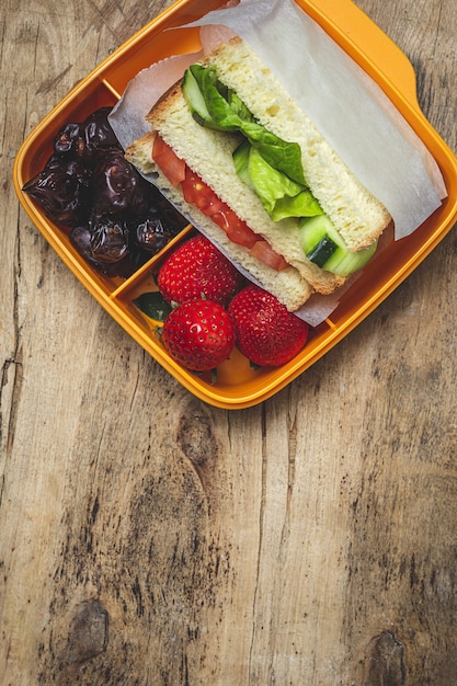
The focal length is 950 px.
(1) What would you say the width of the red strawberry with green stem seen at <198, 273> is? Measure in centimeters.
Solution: 3.7
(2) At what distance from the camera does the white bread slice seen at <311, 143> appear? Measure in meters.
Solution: 0.403
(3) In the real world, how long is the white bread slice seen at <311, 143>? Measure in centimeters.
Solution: 10.5
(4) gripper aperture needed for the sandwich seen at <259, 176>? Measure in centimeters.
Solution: 6.5
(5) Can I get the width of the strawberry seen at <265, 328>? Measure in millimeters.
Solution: 38
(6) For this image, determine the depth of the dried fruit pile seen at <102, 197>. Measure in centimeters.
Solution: 41.6
